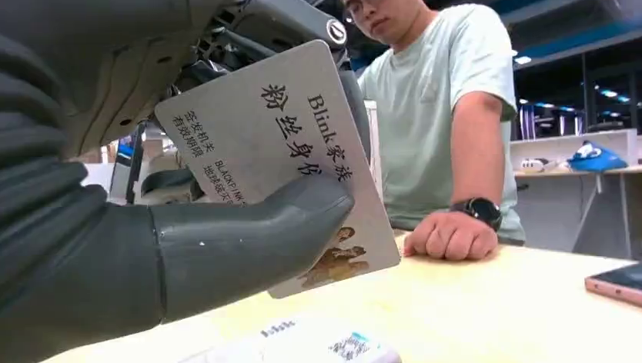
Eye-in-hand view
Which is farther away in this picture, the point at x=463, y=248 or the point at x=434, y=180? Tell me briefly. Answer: The point at x=434, y=180 is the farther one.
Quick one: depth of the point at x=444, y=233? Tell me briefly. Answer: That's 419 mm.
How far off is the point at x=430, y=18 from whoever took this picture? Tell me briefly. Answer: Roughly 750 mm from the viewpoint.
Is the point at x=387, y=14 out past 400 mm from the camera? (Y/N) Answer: Y
